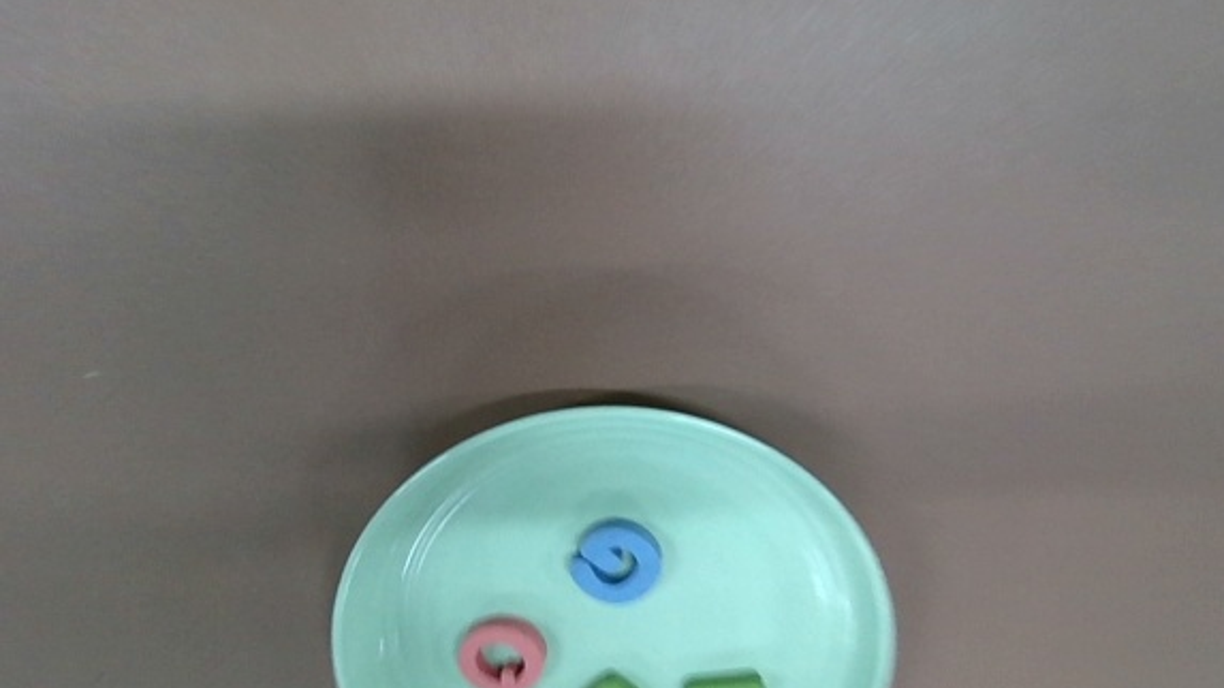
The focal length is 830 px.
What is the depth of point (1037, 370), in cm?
28.7
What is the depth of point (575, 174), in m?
0.26
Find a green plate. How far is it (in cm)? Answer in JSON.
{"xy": [748, 665], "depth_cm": 32.3}
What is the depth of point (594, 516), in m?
0.30
